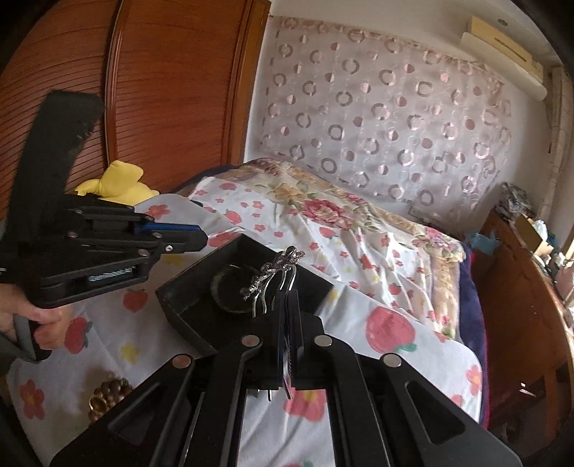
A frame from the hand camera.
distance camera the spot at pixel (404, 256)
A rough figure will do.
Roughly 3 feet.
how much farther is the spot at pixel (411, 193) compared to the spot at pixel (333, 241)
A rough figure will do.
That's about 3 feet.
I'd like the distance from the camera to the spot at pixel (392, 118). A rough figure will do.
I'd say 5 feet.
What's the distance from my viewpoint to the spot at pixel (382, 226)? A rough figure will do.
Roughly 3 feet.
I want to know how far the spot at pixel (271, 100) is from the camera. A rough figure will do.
Looks like 6 feet.
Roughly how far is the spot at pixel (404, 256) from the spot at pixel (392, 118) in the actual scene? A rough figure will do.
Close to 4 feet.
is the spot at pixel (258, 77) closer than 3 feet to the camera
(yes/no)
no
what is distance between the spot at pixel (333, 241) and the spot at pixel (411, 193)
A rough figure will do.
About 4 feet apart.
